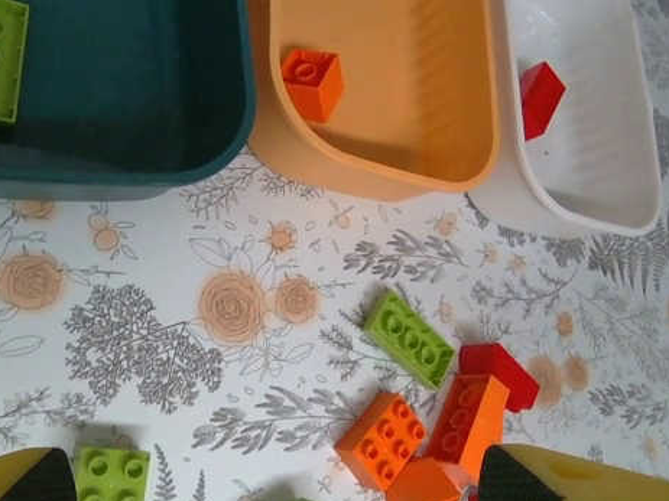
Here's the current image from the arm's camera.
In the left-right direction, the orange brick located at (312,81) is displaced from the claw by 26 millimeters to the right.
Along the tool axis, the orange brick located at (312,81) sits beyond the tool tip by 287 millimeters.
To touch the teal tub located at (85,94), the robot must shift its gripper 97 millimeters to the left, 24 millimeters up and 236 millimeters forward.
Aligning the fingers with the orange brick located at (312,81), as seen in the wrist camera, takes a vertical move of 24 millimeters up.
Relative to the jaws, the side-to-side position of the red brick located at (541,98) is 217 millimeters to the right.
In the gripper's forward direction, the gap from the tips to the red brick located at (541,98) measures 390 millimeters.
